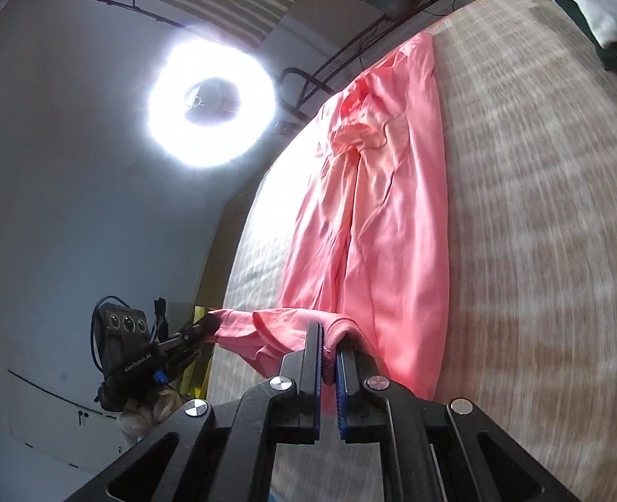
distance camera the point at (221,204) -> 2.8 m
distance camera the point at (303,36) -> 1.1 m
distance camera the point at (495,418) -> 0.1 m
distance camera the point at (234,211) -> 2.4 m
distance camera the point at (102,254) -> 2.0 m
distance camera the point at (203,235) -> 2.6 m
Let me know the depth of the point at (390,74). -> 0.3 m
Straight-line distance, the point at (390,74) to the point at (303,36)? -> 1.2 m
